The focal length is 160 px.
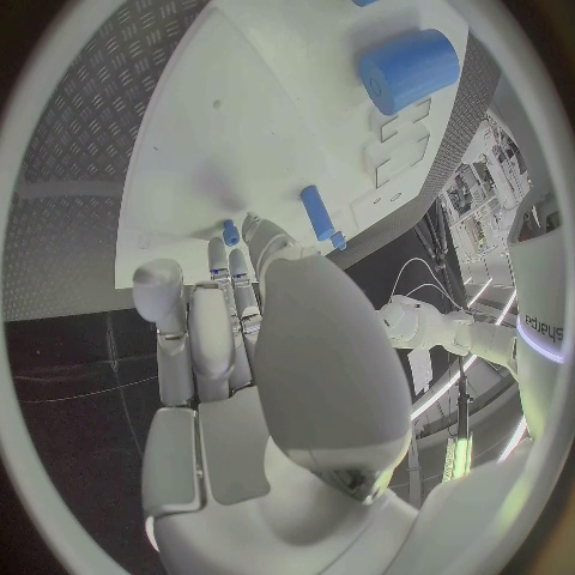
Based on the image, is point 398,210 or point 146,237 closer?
point 146,237

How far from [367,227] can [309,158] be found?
0.264 m

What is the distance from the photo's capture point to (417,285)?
2.006 ft

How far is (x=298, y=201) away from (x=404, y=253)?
2.384 ft

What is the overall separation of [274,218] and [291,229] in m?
0.041

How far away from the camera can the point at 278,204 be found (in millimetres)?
152

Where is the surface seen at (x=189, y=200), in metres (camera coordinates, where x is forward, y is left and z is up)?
(0.102, 0.068, 0.051)

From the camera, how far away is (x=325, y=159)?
12.1cm

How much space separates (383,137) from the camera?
9.6cm

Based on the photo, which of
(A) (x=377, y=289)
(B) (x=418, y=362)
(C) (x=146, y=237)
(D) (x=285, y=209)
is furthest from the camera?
(B) (x=418, y=362)

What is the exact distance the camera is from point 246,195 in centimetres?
12.5

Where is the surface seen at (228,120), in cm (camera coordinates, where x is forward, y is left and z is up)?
(6.8, 3.0, 7.4)

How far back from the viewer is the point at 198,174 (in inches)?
3.46

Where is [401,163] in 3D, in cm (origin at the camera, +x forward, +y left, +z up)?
(12.3, -12.5, 10.4)

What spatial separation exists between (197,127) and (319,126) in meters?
0.080

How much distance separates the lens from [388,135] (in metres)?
0.095

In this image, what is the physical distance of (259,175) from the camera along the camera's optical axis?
0.370 ft

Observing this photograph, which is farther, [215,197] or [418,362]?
[418,362]

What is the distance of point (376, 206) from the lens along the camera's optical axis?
0.232 meters

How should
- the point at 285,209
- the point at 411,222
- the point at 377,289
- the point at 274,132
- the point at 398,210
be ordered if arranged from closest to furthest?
the point at 274,132 < the point at 285,209 < the point at 398,210 < the point at 411,222 < the point at 377,289

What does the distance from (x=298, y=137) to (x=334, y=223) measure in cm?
15.7

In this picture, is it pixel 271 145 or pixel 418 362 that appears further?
pixel 418 362

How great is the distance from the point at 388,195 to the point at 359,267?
1.814 feet
